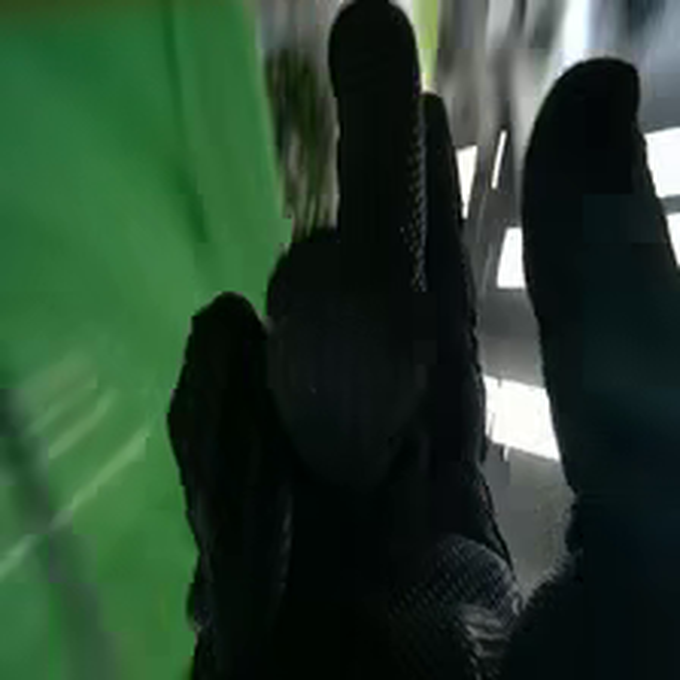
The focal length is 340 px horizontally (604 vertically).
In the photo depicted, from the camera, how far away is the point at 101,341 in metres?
0.961

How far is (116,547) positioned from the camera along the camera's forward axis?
996 millimetres

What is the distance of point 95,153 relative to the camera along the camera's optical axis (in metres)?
0.946

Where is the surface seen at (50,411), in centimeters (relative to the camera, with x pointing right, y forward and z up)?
(-75.9, 87.9, -10.7)

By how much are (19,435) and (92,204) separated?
0.373 m

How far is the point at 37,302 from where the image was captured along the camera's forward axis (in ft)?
2.814

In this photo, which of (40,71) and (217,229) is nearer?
(40,71)

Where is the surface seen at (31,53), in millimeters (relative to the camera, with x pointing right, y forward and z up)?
(-771, 845, 397)

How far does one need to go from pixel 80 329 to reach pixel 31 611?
41.4 centimetres

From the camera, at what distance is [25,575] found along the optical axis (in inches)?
33.55

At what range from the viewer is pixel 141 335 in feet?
3.413

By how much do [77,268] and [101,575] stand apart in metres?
0.490

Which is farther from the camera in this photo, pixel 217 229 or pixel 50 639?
pixel 217 229

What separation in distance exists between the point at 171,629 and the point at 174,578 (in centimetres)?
9.4

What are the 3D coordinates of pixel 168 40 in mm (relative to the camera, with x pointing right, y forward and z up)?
(-566, 1101, 541)

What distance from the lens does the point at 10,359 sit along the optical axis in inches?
32.43

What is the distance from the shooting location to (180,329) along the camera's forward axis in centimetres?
113.3

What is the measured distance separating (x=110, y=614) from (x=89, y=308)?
19.78 inches

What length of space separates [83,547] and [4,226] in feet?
1.640

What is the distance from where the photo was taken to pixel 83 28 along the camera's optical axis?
92.3 cm

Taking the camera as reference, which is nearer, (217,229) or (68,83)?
(68,83)
